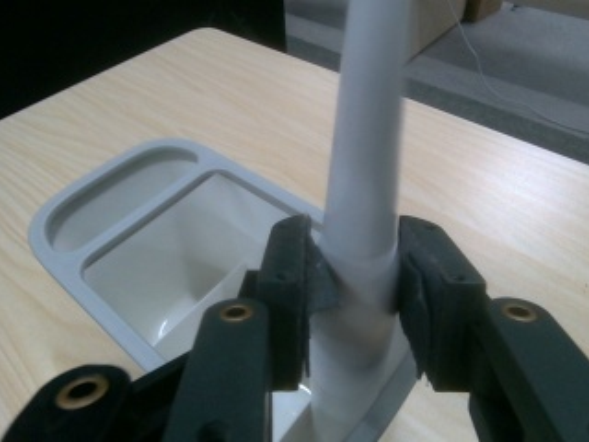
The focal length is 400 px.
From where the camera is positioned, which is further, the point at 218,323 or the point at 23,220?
the point at 23,220

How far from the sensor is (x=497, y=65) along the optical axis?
1.679m

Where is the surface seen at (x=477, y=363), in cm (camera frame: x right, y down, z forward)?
(3.4, 2.6, 7.2)

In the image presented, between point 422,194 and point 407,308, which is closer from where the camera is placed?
point 407,308

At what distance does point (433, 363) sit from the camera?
76 mm

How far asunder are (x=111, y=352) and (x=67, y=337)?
32mm

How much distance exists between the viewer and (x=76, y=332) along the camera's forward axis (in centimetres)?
25.2

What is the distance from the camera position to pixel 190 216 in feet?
0.585

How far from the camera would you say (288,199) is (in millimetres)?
155

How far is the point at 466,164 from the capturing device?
0.322 metres

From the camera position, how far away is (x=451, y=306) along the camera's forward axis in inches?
2.84

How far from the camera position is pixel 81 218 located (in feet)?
0.549

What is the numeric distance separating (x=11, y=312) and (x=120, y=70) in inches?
11.96

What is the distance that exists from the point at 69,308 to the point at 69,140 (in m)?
0.189

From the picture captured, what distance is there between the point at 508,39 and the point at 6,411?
2.197m

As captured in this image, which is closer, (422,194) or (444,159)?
(422,194)

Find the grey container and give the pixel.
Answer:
(100, 229)

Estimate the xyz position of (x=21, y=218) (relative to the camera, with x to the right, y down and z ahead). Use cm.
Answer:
(-21.1, -0.2, 32.0)

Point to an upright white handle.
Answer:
[363,164]
